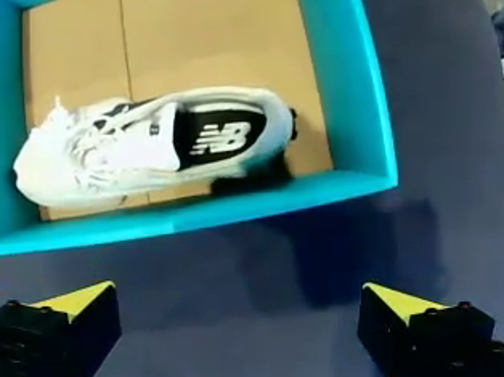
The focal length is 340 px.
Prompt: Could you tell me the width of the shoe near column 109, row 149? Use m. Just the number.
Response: 0.074

